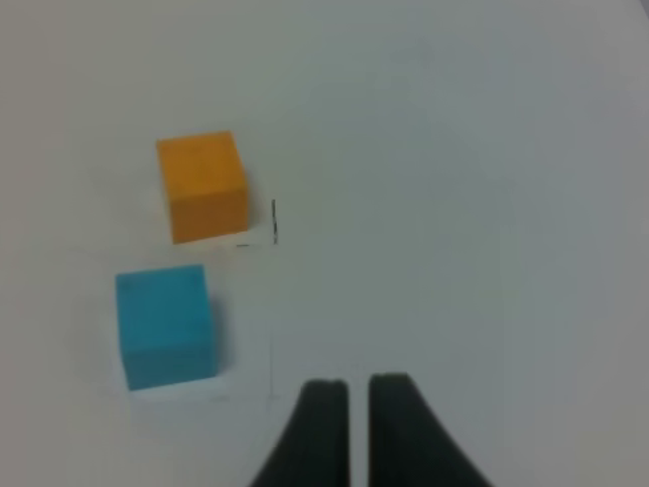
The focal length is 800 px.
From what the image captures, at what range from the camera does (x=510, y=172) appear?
47.5cm

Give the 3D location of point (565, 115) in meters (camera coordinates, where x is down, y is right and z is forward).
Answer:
(-0.081, 0.152, 0.507)

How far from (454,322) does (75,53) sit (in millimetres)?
296

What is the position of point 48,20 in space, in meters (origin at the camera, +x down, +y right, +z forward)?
(-0.148, -0.183, 0.530)

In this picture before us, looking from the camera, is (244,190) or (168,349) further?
(244,190)

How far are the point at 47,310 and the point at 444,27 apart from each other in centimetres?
32.6

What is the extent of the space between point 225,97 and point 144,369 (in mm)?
201

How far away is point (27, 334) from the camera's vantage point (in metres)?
0.391

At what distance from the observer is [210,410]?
0.372 metres

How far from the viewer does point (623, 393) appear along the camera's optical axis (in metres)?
0.390

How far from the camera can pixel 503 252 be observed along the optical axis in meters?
0.438

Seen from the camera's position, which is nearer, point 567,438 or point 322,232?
point 567,438

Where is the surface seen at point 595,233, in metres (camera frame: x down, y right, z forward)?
(-0.006, 0.150, 0.449)

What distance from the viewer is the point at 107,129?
475 millimetres

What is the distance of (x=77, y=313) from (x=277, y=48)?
229 millimetres

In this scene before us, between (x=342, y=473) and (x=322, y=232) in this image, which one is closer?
(x=342, y=473)

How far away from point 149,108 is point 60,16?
4.26 inches

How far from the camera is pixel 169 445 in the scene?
1.185ft

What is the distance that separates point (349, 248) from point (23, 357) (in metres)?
0.172

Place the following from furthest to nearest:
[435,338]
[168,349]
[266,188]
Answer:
[266,188]
[435,338]
[168,349]

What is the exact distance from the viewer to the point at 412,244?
437 mm

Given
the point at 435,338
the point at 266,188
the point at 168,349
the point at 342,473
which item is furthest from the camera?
the point at 266,188

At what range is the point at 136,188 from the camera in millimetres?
450
